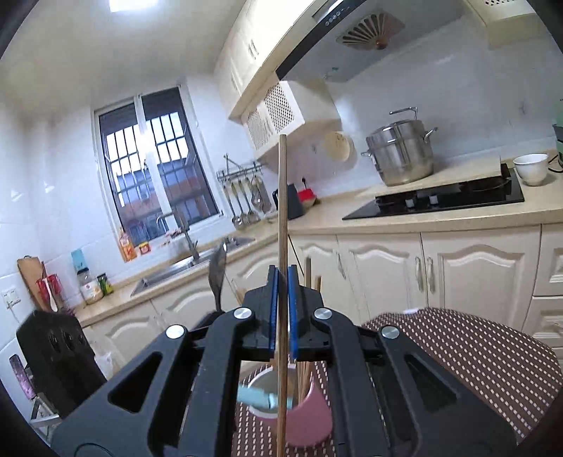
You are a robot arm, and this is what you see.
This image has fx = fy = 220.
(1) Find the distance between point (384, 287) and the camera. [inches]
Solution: 30.5 in
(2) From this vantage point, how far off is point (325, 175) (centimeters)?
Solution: 168.0 cm
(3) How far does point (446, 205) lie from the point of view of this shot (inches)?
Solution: 21.7 in
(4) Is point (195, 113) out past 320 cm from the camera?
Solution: no
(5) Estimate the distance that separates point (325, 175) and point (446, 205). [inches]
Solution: 46.5 in
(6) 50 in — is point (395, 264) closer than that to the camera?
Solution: yes
